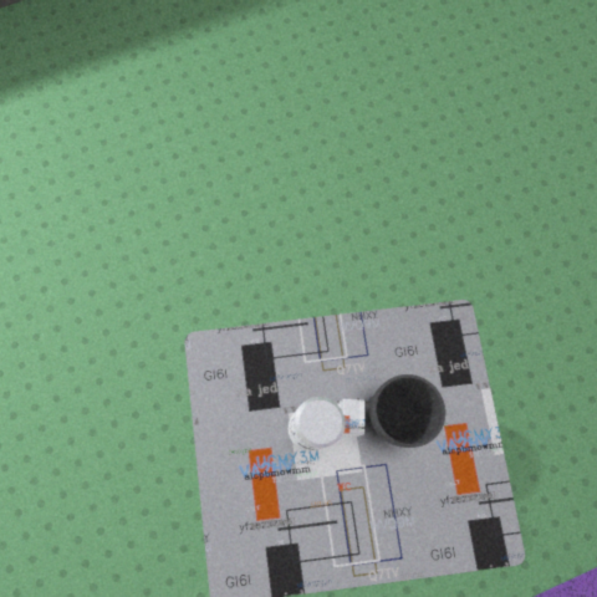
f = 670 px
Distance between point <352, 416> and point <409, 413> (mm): 98
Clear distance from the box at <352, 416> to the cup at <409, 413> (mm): 7
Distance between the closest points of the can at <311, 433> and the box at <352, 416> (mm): 7
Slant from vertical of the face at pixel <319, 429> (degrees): 90
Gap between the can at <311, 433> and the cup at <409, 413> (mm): 41
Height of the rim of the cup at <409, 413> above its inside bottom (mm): 71
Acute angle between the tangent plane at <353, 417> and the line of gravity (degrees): 90
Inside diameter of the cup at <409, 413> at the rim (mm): 75
